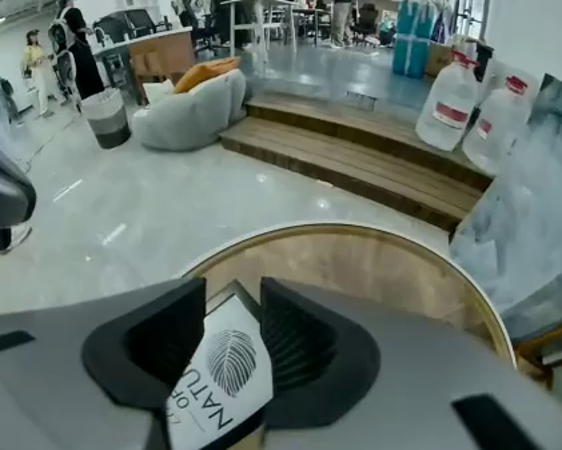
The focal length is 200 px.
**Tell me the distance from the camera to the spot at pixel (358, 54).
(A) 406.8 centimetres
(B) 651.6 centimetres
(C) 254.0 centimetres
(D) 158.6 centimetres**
C

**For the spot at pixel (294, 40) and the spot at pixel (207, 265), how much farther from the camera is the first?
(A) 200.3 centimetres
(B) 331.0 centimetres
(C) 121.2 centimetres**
A

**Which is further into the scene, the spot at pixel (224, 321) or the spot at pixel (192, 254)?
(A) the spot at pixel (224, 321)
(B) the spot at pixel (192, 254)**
B

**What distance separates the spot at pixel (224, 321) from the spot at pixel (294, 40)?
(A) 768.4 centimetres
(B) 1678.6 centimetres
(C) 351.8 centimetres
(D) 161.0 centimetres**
C

